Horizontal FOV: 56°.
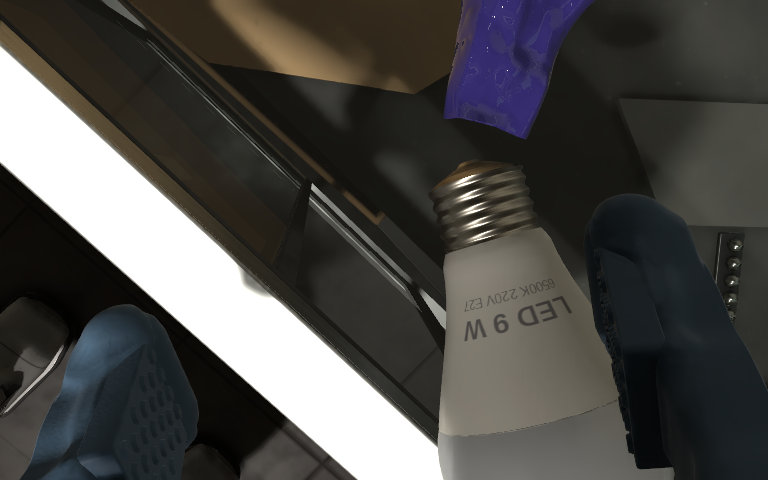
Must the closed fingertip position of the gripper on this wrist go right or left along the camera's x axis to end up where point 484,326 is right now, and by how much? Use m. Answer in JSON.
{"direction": "right", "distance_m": 0.025}

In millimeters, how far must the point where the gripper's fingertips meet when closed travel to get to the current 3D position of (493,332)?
49

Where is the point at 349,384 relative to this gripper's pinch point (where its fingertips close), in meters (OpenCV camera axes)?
(-0.009, 0.027, 0.078)

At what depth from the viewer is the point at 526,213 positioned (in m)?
0.18

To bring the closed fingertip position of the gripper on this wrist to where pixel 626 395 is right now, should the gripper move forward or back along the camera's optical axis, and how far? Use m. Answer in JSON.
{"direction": "back", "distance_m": 0.036}

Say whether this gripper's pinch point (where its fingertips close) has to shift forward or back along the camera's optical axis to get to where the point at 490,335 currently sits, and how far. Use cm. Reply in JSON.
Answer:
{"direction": "forward", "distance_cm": 4.0}

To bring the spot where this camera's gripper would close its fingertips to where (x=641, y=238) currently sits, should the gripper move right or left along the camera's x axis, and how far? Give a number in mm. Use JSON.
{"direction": "right", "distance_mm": 41}

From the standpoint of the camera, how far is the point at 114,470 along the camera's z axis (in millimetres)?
102

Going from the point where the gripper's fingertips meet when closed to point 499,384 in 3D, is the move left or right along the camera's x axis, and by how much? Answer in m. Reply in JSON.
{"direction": "right", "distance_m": 0.028}

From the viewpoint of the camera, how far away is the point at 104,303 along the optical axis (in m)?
1.09

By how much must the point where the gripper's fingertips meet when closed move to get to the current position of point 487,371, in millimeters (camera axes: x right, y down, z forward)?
(26, 16, 38)

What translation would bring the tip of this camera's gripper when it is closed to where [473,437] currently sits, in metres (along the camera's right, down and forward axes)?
(0.022, 0.032, 0.037)

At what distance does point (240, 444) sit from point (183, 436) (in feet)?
3.51

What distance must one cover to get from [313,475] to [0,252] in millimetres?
587

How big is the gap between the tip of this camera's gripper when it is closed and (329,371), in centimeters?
8.1

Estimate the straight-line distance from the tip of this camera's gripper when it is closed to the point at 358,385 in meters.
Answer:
0.08

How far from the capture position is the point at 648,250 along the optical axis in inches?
4.41

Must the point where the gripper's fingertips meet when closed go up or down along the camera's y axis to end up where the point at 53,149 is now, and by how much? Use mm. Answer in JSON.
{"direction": "up", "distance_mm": 40}

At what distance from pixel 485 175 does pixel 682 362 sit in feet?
0.32

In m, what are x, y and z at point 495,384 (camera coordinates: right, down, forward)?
(0.026, 0.034, 0.170)
